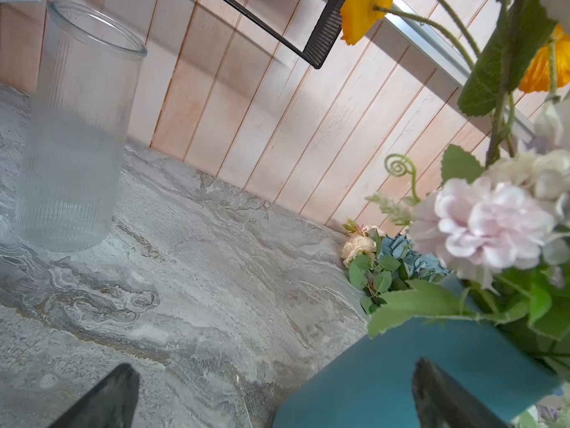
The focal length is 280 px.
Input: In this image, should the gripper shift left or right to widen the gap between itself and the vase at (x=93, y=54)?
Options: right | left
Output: right
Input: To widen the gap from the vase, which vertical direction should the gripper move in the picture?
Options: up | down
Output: down
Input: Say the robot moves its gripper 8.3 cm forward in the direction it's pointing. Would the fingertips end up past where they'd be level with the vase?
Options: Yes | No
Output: No
